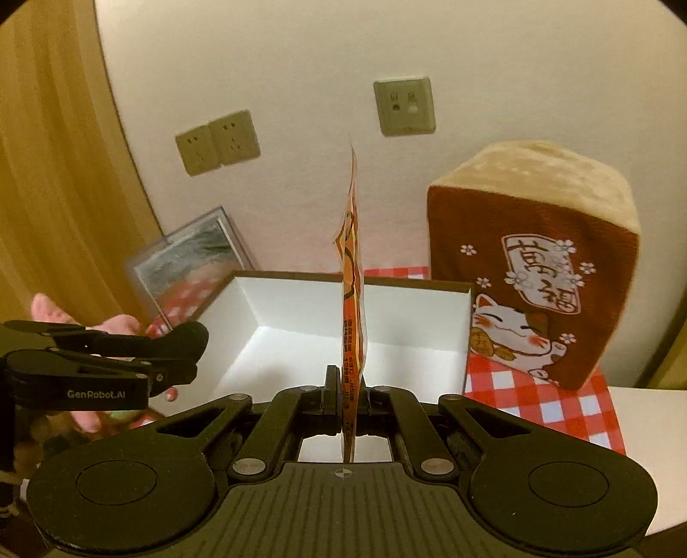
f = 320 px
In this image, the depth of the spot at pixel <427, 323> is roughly 39.2 cm.
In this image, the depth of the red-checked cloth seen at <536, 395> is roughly 32.7 cm.
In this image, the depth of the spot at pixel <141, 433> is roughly 6.1 cm.
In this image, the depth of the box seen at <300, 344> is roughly 48.3 cm.
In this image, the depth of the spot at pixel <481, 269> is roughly 32.4 cm.
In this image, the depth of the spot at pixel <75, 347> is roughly 17.8 cm.
